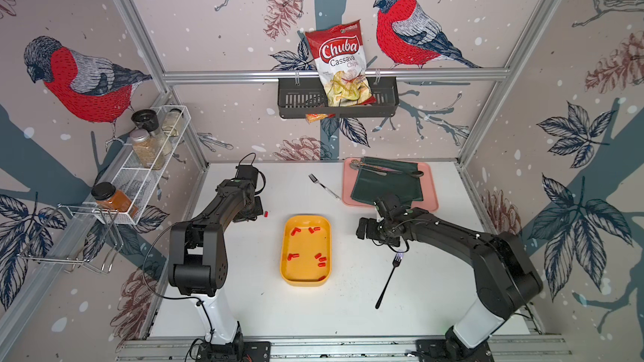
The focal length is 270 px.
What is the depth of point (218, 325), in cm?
59.0
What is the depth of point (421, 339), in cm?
76.6
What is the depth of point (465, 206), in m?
1.08
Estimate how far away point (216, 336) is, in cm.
61.6
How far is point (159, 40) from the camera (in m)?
0.89
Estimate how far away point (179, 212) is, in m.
1.11
